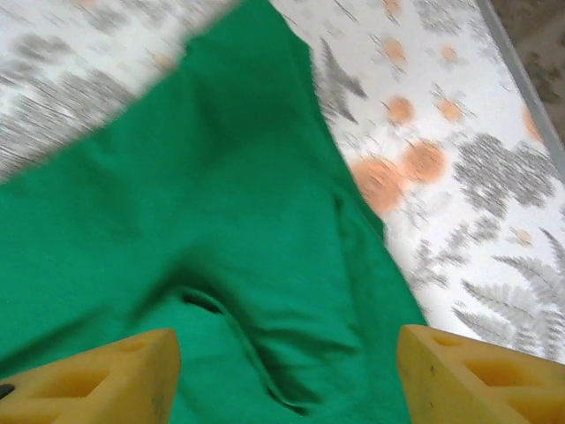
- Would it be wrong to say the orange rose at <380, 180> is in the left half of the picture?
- Yes.
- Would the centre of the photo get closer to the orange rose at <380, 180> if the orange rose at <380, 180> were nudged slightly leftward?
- Yes.
